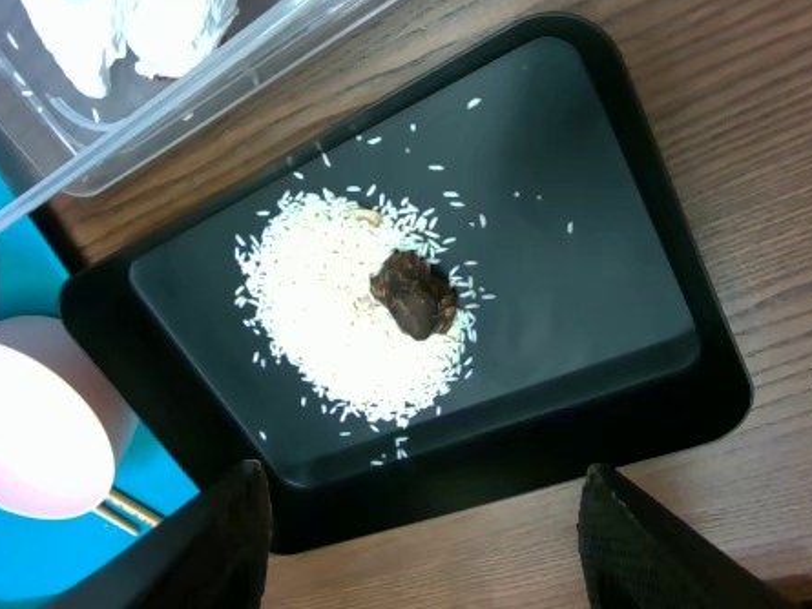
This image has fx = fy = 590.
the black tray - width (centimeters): 19
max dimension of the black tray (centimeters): 27
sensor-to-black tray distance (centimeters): 29
